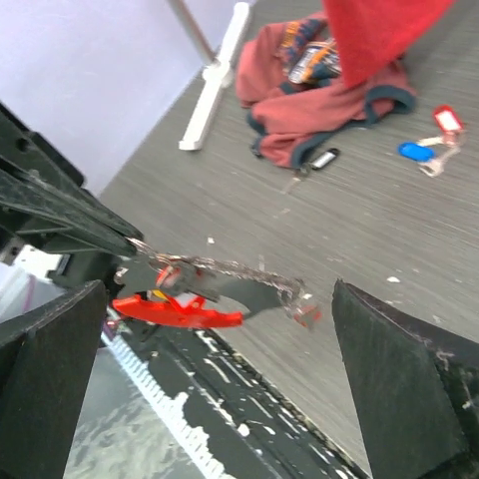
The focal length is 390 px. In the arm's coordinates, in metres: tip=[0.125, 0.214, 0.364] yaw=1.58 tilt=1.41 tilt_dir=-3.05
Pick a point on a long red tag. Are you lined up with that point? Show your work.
Long red tag: pixel (177, 311)
Going straight down, the gripper lands at: (376, 403)
Gap right in the image: about -0.081 m
Gap up in the image: about 0.035 m
Image right, in the arm's axes = (cos(yaw), sin(yaw)) = (cos(1.58), sin(1.58)) = (-0.009, 1.000)
Image up, in the arm's axes = (-sin(yaw), cos(yaw)) = (-1.000, -0.009)
Move = gap right * image right + gap up * image up = -0.081 * (-0.009, 1.000) + 0.035 * (-1.000, -0.009) = (-0.034, -0.081) m
Goal = tip + move = (0.125, 0.214) + (-0.034, -0.081) = (0.091, 0.133) m
Distance to move = sqrt((-0.034)^2 + (-0.081)^2) = 0.088 m
Lined up (within 0.02 m)? 0.088 >= 0.02, so no
